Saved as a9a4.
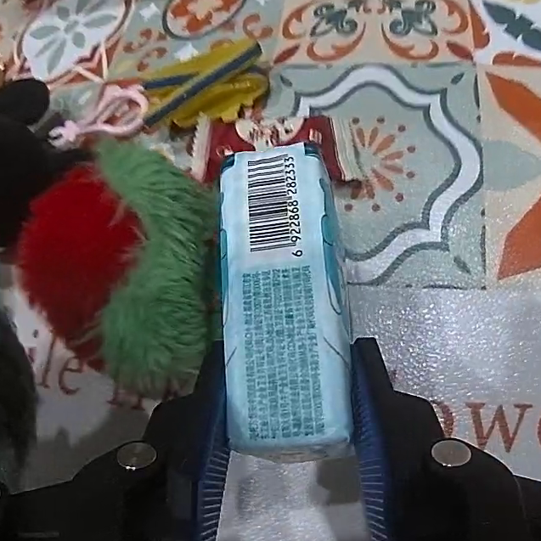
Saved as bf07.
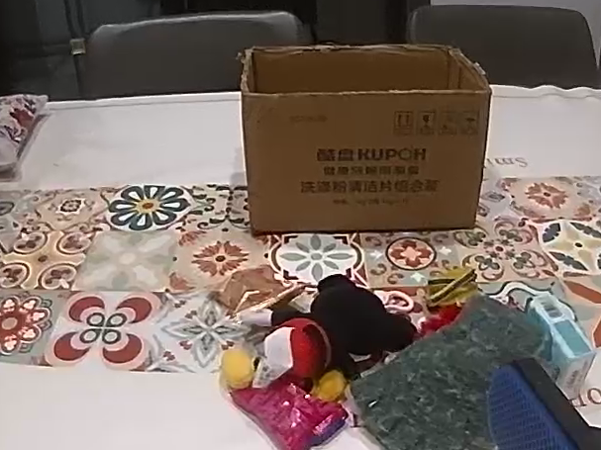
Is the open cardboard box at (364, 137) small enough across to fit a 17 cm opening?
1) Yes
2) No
2
